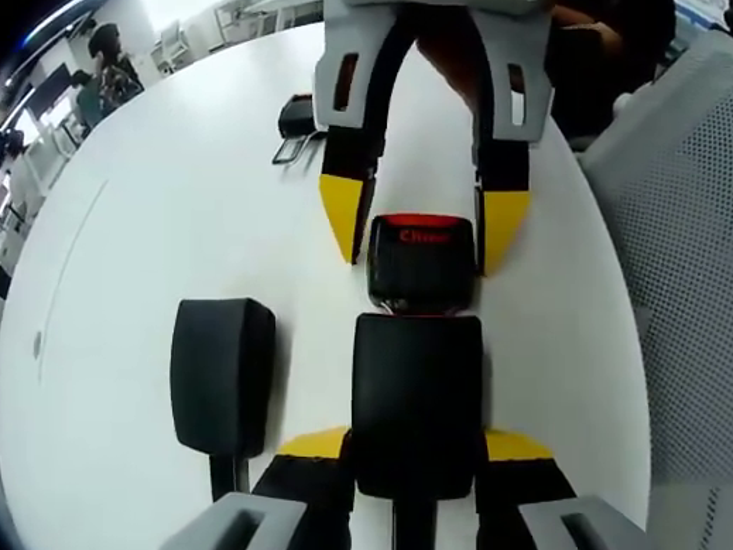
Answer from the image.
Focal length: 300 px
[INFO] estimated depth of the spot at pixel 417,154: 19.6 centimetres
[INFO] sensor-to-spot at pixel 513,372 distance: 12.3 centimetres
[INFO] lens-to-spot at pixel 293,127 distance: 20.9 centimetres
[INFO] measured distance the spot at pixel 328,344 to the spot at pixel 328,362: 0.9 centimetres
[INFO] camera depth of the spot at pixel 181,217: 20.7 centimetres
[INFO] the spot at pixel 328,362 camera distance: 13.9 centimetres
